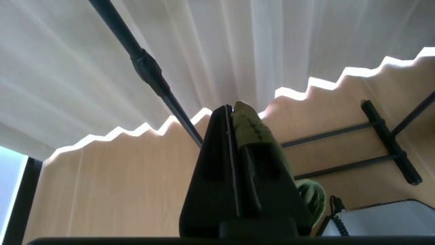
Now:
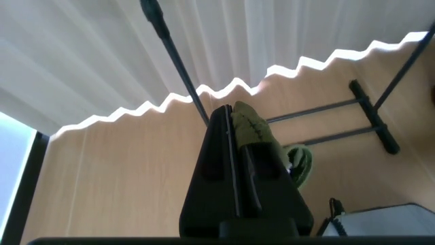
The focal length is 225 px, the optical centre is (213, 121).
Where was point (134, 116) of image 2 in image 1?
[132, 136]
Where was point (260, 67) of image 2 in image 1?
[268, 90]
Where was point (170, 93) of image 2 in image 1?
[170, 116]
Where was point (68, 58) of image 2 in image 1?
[60, 86]
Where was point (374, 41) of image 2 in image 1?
[386, 57]
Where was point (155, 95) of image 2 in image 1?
[154, 118]
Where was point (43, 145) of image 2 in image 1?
[35, 169]
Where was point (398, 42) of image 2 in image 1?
[413, 58]
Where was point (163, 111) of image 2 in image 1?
[163, 133]
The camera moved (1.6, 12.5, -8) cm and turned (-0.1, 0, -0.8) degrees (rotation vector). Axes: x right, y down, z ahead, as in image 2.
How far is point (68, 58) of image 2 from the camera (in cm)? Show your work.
Match in image 1: (60, 86)
Lens distortion: small
Corrected for the turn = (60, 86) rotated by (0.1, 0, 0.8) degrees = (60, 83)
Parallax in y = 83 − 58 = 25 px
Pixels from centre = 83 − 121 = -38 px
Depth = (focal length × move down − pixels from centre × move ahead) ÷ parallax = (225 × 12.5 − (-38) × (-8)) ÷ 25 = (2812.5 − 304) ÷ 25 = 2508.5 ÷ 25 = 100.3 cm
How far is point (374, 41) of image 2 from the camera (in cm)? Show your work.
Match in image 1: (386, 57)
Lens distortion: too large to triangulate
Depth ≈ 117.4 cm
